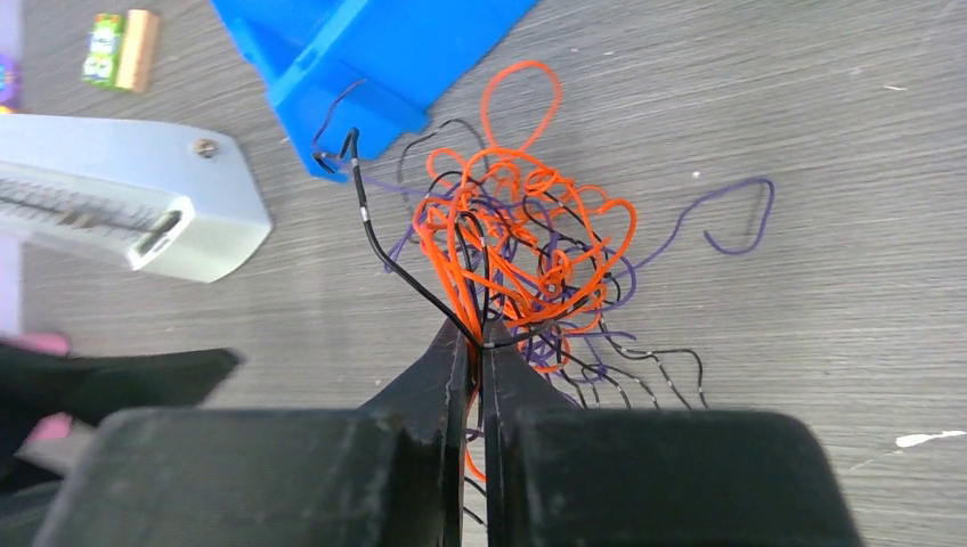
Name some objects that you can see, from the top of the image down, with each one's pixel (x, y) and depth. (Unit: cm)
1. tan wooden block: [140, 35], 46.6 cm
2. blue plastic bin: [306, 52], 24.5 cm
3. grey metal device: [183, 202], 35.0 cm

